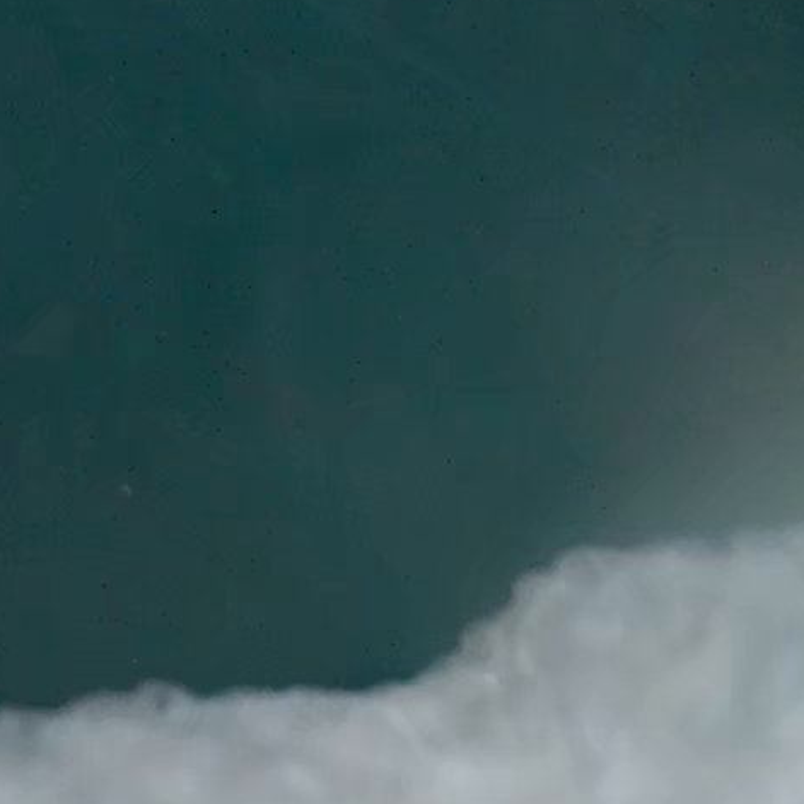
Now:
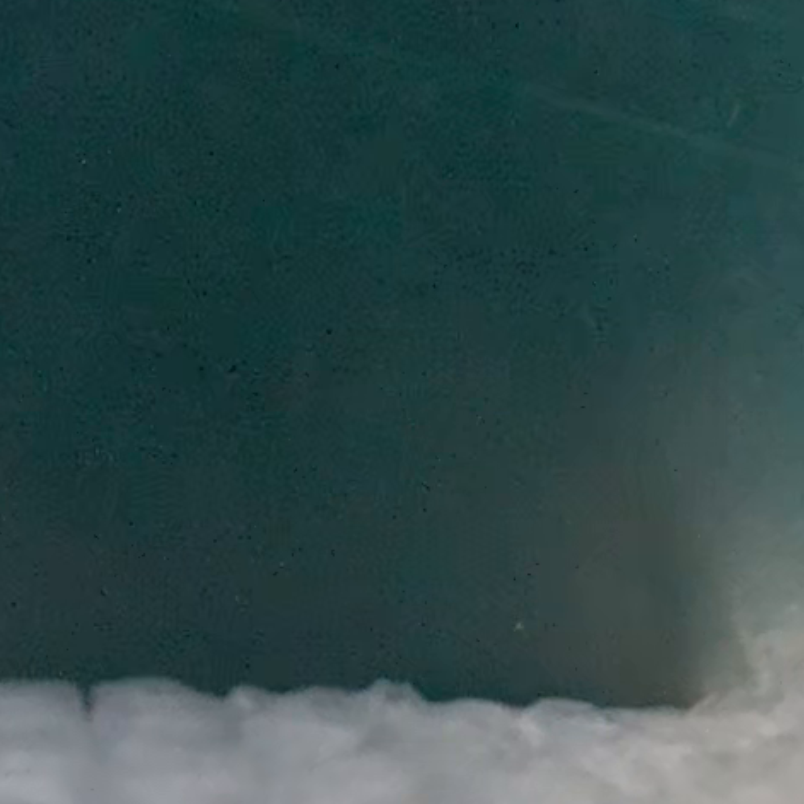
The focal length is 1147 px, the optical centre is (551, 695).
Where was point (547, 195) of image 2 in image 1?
[146, 11]
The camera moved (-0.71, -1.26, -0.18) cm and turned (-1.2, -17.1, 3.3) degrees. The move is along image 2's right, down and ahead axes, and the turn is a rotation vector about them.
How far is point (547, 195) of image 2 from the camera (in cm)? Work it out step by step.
Same point in image 1: (146, 11)
Lens distortion: small, but non-square pixels can throw off triangulation
Depth by eye ≈ 10.4 cm
